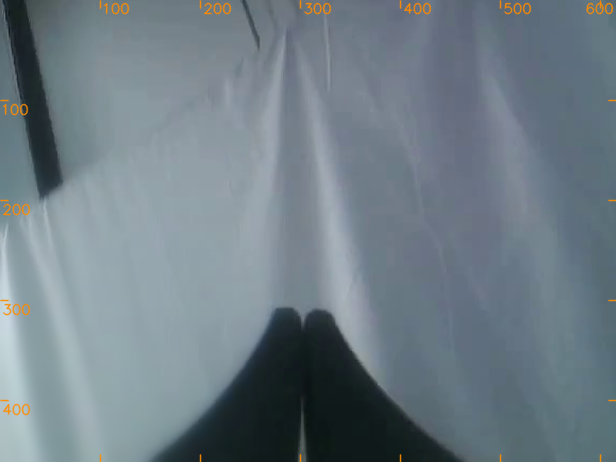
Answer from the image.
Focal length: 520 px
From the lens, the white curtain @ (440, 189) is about 81.7 cm away.
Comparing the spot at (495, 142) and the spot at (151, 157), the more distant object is the spot at (151, 157).
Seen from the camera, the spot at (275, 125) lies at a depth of 96.1 cm.
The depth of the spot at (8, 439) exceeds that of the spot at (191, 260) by 18.5 cm.
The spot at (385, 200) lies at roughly 85.4 cm from the camera.
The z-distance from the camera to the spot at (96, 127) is 117.6 cm.
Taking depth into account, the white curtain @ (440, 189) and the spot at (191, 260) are 49.9 cm apart.
